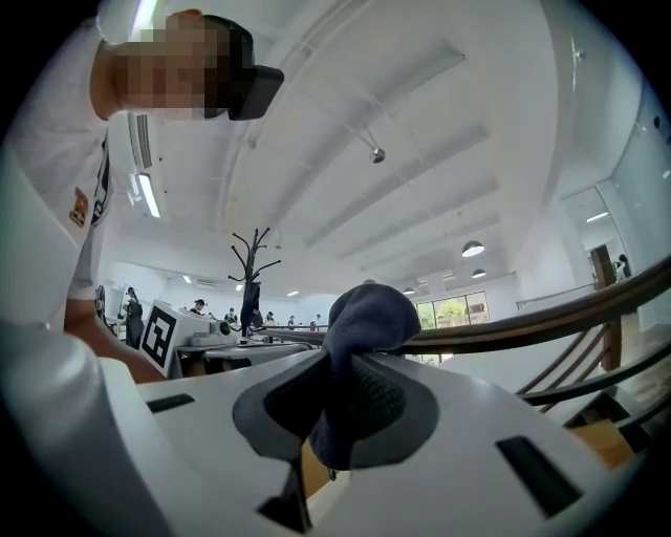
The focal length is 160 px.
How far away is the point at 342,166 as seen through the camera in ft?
10.21

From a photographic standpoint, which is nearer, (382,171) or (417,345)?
(417,345)

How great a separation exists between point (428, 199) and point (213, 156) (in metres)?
5.35

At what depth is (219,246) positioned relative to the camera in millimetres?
4813

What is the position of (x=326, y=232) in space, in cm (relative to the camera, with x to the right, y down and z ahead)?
(-32.2, -138.2, 522.5)

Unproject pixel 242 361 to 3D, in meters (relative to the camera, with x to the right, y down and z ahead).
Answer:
(-0.087, 0.082, 0.125)

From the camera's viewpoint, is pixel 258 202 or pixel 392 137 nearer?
pixel 392 137

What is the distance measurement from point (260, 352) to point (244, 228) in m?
5.45

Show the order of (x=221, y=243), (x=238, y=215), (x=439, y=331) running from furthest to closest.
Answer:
(x=221, y=243)
(x=238, y=215)
(x=439, y=331)

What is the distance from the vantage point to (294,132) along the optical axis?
2305 millimetres

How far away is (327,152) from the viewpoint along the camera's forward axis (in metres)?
2.78

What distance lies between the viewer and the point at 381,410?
70 mm

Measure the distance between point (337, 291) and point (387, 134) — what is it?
5.80 m

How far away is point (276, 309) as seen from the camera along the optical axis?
6313 mm

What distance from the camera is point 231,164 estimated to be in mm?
2544

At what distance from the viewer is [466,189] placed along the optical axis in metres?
3.36

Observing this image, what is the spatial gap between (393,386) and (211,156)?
4.17 m

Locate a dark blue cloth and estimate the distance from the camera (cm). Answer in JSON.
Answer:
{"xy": [367, 309], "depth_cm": 11.0}
